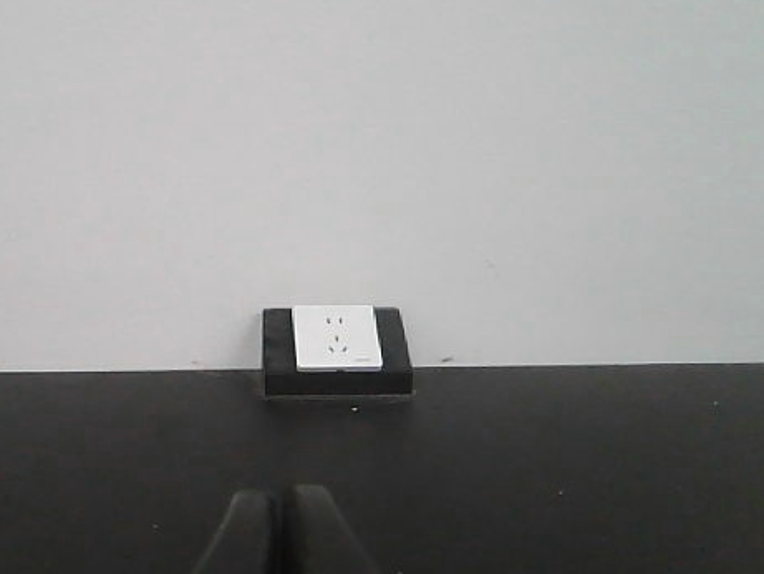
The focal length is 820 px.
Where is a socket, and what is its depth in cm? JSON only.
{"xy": [338, 350], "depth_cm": 81.4}
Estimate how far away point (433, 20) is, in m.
0.796
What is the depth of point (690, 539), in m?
0.538
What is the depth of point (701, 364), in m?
0.912
